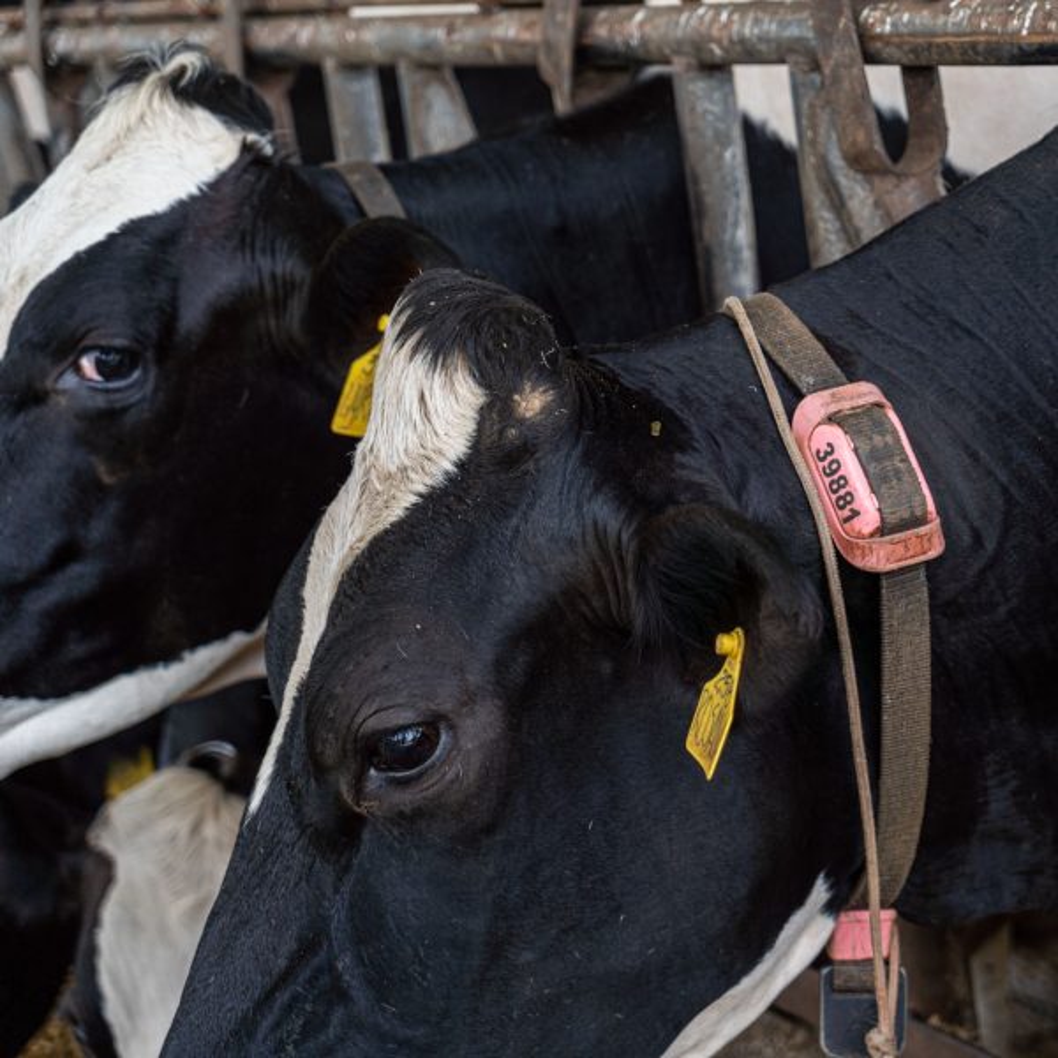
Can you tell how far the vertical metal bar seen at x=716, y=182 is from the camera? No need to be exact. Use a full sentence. The distance between the lens and the vertical metal bar seen at x=716, y=182 is 178 centimeters.
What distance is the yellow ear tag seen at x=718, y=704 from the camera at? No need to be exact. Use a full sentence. The camera sees the yellow ear tag seen at x=718, y=704 at a depth of 113 centimeters.
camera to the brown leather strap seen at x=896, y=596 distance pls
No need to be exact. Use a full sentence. Seen from the camera, the brown leather strap seen at x=896, y=596 lies at a depth of 117 centimeters.
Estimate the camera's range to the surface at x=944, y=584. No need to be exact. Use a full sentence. From where the picture was taken, the surface at x=944, y=584 is about 121 centimeters away.
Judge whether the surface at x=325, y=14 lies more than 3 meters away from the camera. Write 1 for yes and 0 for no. 0
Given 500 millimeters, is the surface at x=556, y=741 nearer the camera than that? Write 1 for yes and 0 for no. 0
